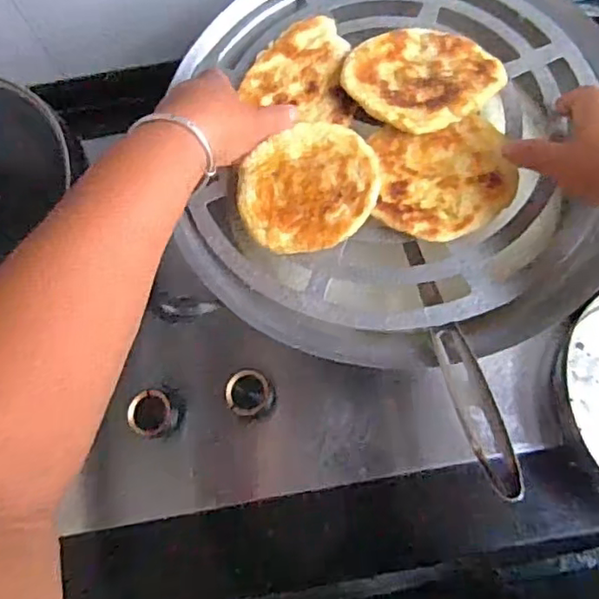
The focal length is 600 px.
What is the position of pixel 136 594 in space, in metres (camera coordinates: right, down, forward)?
(-0.146, 0.258, 0.606)

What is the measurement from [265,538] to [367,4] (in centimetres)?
52.3

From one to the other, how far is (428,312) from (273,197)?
0.448 ft

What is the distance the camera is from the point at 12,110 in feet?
1.687

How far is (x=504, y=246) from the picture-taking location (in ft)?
1.390

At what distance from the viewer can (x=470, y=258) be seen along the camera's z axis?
426mm

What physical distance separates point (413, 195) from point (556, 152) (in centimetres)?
10.3

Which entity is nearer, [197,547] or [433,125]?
[433,125]

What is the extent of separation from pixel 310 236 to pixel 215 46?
20.9 cm

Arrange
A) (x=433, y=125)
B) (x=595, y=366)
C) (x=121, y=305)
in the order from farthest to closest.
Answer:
(x=595, y=366), (x=433, y=125), (x=121, y=305)

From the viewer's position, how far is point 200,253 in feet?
1.467

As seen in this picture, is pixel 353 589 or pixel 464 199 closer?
pixel 464 199

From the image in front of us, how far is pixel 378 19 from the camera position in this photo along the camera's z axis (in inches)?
19.32

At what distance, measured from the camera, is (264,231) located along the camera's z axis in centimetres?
43.2

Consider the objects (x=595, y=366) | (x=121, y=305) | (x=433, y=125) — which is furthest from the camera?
(x=595, y=366)

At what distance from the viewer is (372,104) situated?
1.399ft

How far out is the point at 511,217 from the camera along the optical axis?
42.3 cm

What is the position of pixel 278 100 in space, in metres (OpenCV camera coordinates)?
(-0.017, -0.163, 0.466)

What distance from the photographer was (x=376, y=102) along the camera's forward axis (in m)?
0.426

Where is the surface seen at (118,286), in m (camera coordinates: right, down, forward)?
(-0.090, -0.009, 0.305)

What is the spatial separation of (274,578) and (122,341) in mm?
398

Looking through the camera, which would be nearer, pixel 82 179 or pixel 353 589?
pixel 82 179

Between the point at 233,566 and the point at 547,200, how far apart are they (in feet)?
1.472
